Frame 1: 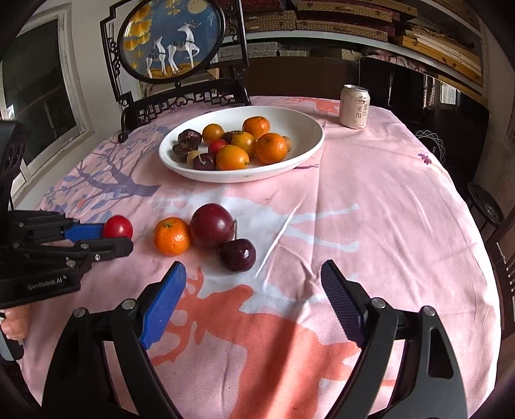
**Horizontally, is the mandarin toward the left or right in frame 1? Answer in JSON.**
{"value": "left"}

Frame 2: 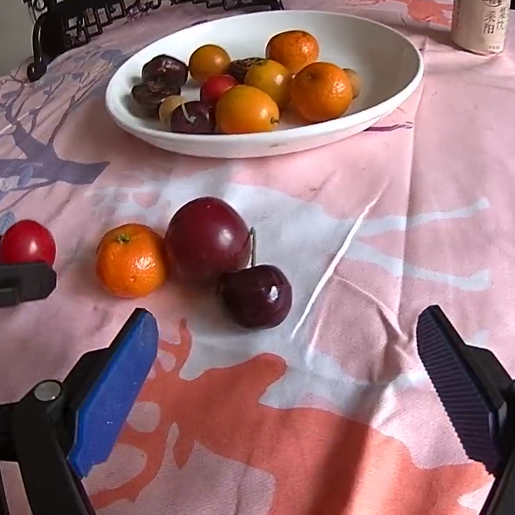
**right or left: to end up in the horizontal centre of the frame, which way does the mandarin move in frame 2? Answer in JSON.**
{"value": "right"}

